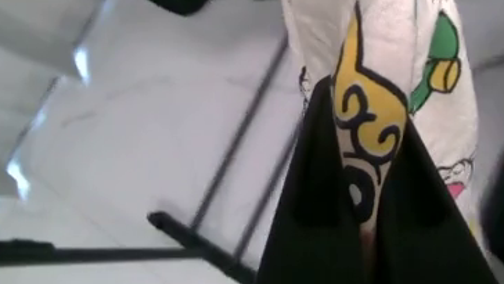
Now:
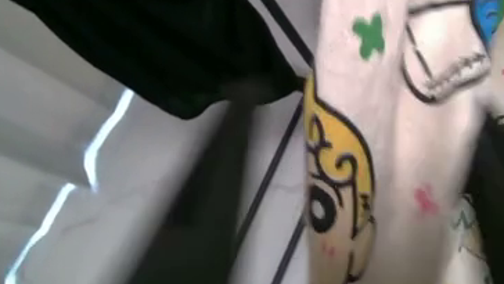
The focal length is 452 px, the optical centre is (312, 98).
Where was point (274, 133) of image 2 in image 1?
[271, 35]
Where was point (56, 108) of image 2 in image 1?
out of view
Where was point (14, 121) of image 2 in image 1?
[1, 9]
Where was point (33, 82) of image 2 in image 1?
out of view
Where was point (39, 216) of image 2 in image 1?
[35, 104]
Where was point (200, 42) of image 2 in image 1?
out of view
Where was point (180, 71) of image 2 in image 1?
out of view
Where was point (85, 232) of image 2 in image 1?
[82, 124]
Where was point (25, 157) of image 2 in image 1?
[16, 47]
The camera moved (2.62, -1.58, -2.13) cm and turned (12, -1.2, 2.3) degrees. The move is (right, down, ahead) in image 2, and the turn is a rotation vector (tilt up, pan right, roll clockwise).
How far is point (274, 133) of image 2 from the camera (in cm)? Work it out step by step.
Match in image 1: (271, 35)
Lens distortion: small
With the camera's turn undone = (271, 35) rotated by (-12, 1.2, -2.3) degrees = (280, 132)
Parallax in x = 280 − 274 = 6 px, too small to triangulate
Estimated depth ≈ 125.2 cm
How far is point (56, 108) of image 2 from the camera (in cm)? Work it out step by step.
Match in image 1: out of view, so can't triangulate
Estimated depth ≈ 139.4 cm
